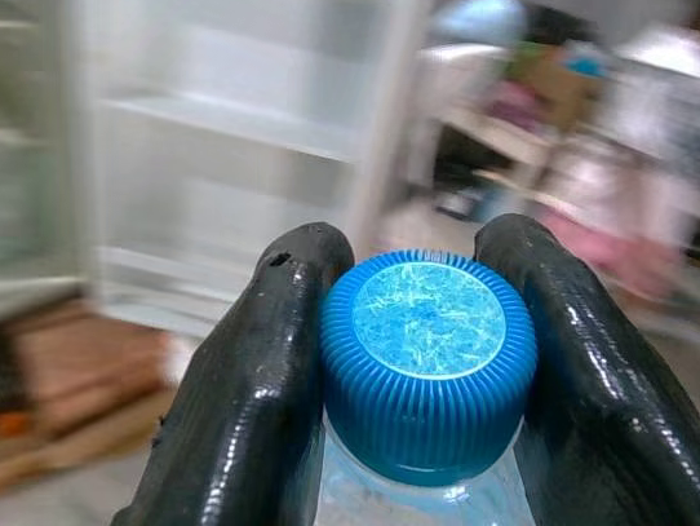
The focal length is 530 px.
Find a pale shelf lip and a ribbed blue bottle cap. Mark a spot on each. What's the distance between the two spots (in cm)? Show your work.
Pale shelf lip: at (212, 115), depth ~ 67.1 cm
Ribbed blue bottle cap: at (428, 341), depth ~ 6.7 cm
Gap in the image plane ~ 25.0 cm
Depth gap = 67.1 - 6.7 = 60.4 cm
Distance = sqrt(gap in the image plane**2 + depth gap**2) = sqrt(25.0**2 + 60.4**2) = 65.4 cm
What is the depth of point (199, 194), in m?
0.795
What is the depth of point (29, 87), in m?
0.826
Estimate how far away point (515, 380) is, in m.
0.065
